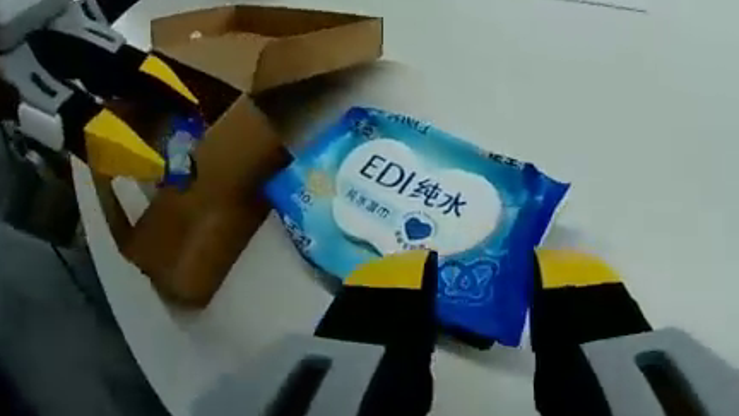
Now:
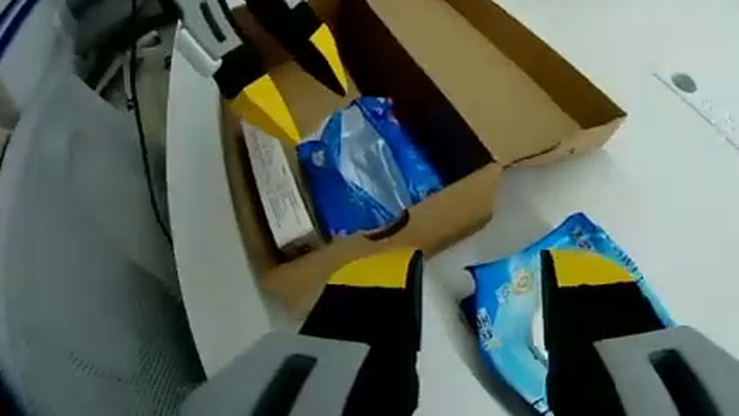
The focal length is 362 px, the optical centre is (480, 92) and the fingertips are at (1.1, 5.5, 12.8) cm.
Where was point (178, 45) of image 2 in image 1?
[23, 120]
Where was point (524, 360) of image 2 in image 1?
[342, 250]
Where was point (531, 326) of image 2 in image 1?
[334, 217]
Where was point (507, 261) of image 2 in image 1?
[291, 168]
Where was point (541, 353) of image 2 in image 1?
[358, 238]
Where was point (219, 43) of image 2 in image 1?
[52, 98]
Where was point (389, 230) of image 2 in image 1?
[187, 183]
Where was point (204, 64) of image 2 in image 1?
[47, 125]
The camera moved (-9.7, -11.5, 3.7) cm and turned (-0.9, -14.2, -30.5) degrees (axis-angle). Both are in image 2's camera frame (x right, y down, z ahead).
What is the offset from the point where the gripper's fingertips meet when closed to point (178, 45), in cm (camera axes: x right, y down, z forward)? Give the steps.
Match in image 1: (23, 120)
Lens distortion: too large to triangulate
Depth ≈ 14.4 cm
Right of the camera ≈ -16.4 cm
Down from the camera ≈ -2.6 cm
From the fingertips = (right, down, depth) - fingertips = (-16.4, -2.6, 14.4) - (1.1, 5.5, 12.8) = (-17.5, -8.1, 1.6) cm
Between the fingers? no
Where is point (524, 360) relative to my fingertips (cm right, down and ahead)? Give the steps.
Match in image 1: (342, 250)
Lens distortion: too large to triangulate
Depth ≈ 17.1 cm
Right of the camera ≈ 2.6 cm
Down from the camera ≈ 16.0 cm
From the fingertips = (right, down, depth) - fingertips = (2.6, 16.0, 17.1) - (1.1, 5.5, 12.8) = (1.5, 10.5, 4.3) cm
Between the fingers? no
